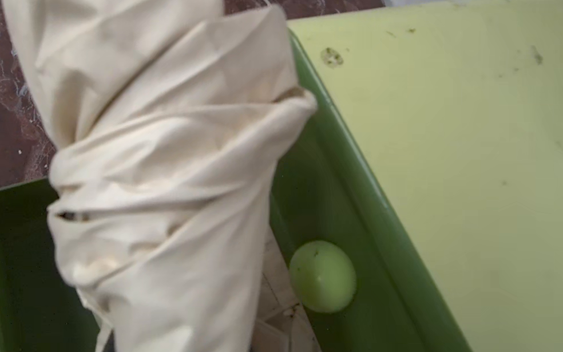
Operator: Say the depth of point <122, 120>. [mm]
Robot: 61 mm
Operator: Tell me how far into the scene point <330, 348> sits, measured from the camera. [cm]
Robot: 18.2 cm
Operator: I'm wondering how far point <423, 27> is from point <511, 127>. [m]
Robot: 0.051 m
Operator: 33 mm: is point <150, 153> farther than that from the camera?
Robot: yes
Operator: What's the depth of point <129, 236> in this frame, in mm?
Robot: 63 mm
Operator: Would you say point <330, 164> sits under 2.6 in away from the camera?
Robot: no
